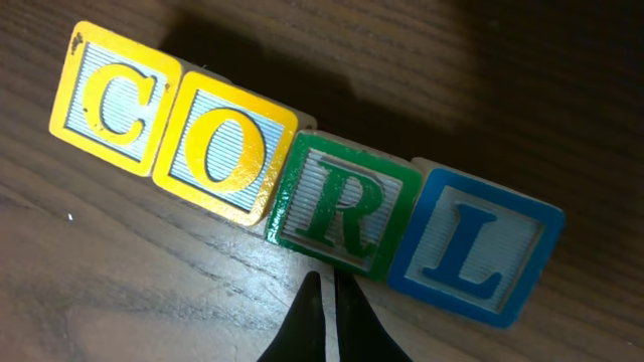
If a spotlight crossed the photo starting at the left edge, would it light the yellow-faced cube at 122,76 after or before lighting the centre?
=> before
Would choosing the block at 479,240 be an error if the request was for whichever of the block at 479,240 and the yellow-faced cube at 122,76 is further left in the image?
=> yes
